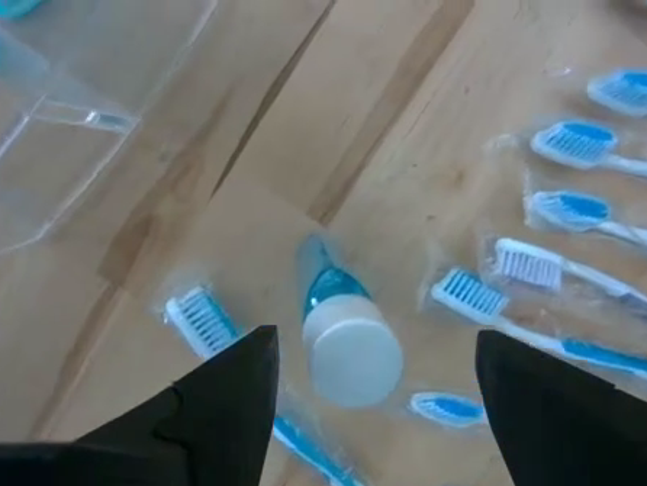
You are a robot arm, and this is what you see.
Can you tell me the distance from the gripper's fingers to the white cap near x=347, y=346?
9 millimetres
